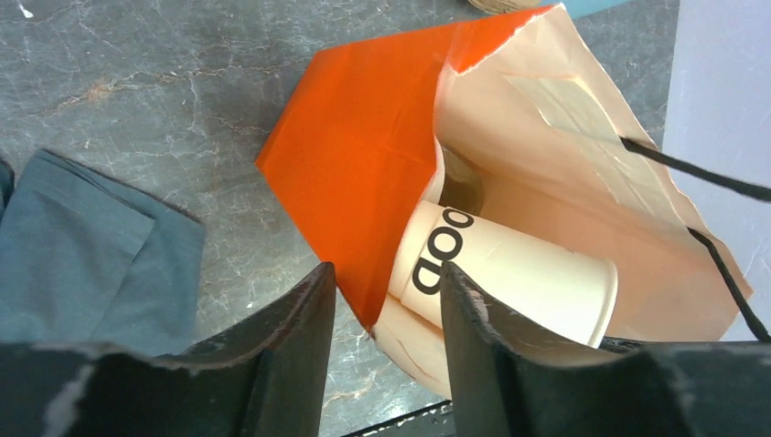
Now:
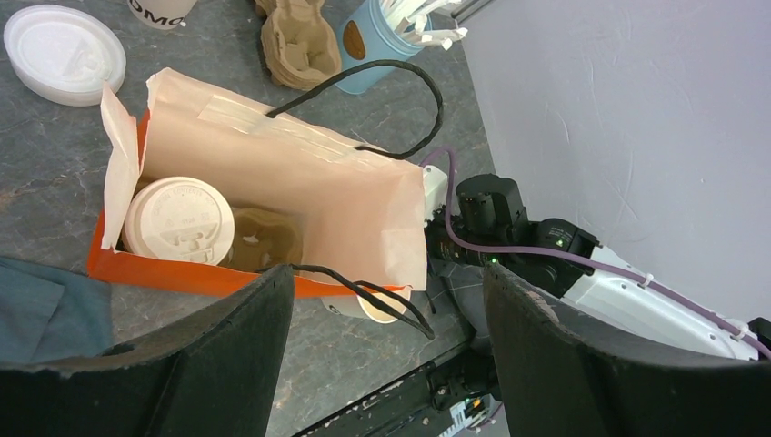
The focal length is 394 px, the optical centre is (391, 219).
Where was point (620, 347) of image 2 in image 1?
on the gripper
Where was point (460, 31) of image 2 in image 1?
out of view
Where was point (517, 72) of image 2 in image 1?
[753, 41]
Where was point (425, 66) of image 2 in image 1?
[628, 7]
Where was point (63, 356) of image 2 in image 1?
[142, 307]
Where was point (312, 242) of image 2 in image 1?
hidden
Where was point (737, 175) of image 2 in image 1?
out of view
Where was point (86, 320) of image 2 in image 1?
[173, 266]
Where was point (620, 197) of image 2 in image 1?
out of view
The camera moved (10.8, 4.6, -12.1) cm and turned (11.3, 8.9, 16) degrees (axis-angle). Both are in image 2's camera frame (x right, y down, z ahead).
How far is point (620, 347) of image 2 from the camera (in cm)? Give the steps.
Match in image 1: it moves with the camera, so can't triangulate
Estimated depth ≈ 7.1 cm
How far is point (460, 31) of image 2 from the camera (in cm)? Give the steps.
Match in image 1: out of view, so can't triangulate
Estimated depth ≈ 57.2 cm
